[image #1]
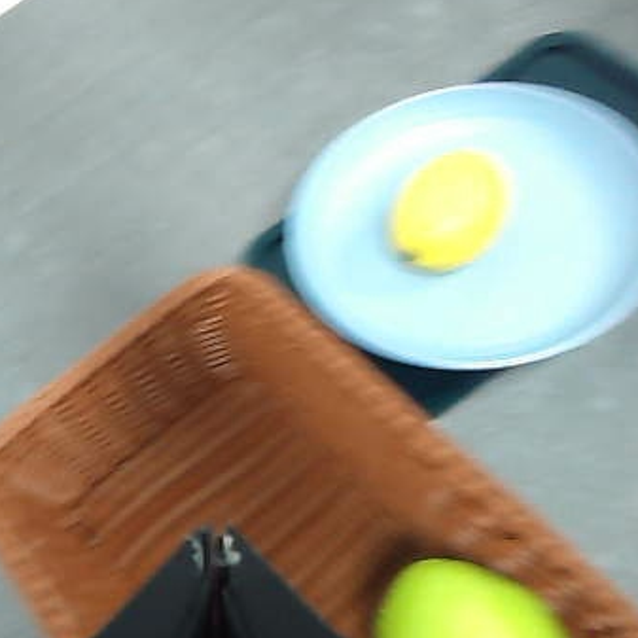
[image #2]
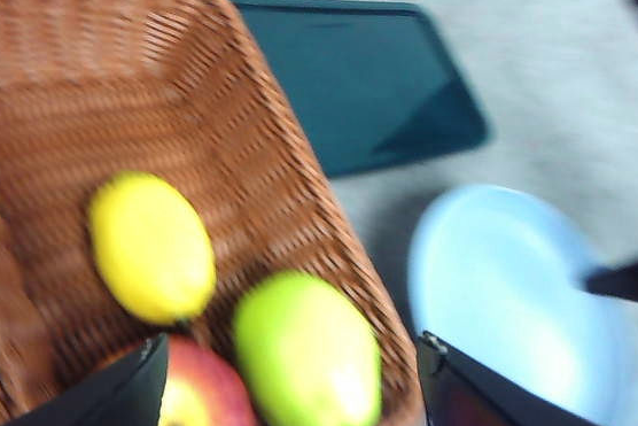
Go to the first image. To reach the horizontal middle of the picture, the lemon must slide left.
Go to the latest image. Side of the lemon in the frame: left.
